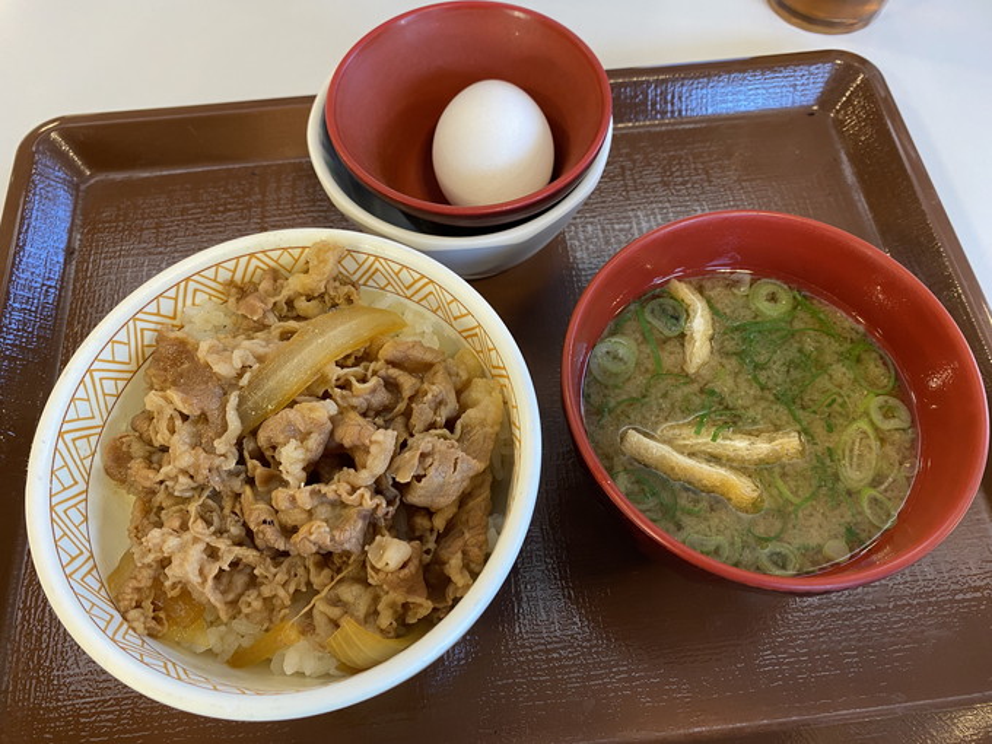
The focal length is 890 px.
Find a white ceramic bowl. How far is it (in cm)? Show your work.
Pixel: (101, 505)
Edge pixels: (48, 597), (495, 312)
Apparent size = √((495 − 48)² + (597 − 312)²) = 530 px
True size ≈ 15.0 cm
Depth = focal length × true size / apparent size = 890 × 15.0 / 530 = 25.2 cm
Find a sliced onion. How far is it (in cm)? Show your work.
Pixel: (310, 358)
Edge pixels: (238, 410), (380, 308)
Apparent size = √((380 − 238)² + (410 − 308)²) = 175 px
True size ≈ 5.1 cm
Depth = focal length × true size / apparent size = 890 × 5.1 / 175 = 25.9 cm
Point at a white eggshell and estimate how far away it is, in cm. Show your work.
Pixel: (492, 145)
Edge pixels: (457, 204), (522, 91)
Apparent size = √((522 − 457)² + (204 − 91)²) = 130 px
True size ≈ 4.7 cm
Depth = focal length × true size / apparent size = 890 × 4.7 / 130 = 32.2 cm
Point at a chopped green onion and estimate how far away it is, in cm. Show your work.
Pixel: (858, 454)
Edge pixels: (855, 489), (861, 419)
Apparent size = √((861 − 855)² + (489 − 419)²) = 70 px
True size ≈ 2.2 cm
Depth = focal length × true size / apparent size = 890 × 2.2 / 70 = 28.0 cm
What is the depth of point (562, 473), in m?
0.304
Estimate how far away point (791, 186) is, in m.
0.365
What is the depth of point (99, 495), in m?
0.264
